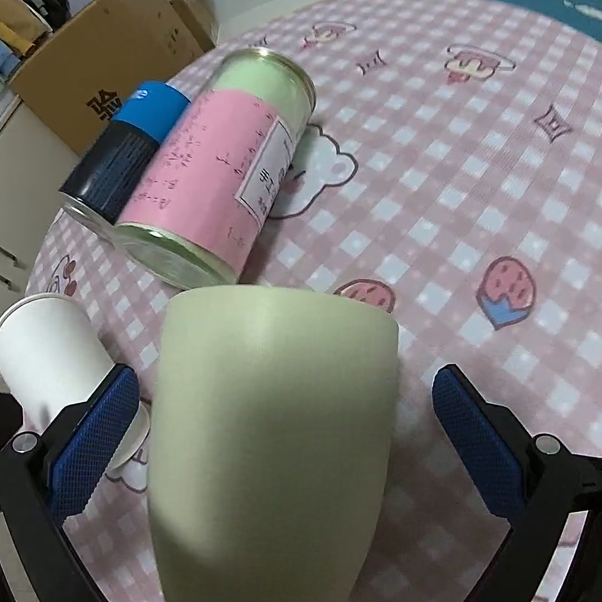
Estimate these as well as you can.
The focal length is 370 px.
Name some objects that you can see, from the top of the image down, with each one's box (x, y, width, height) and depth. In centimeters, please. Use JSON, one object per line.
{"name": "pink can", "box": [114, 48, 202, 241], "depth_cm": 14.9}
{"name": "black and blue can", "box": [60, 81, 130, 161], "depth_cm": 21.1}

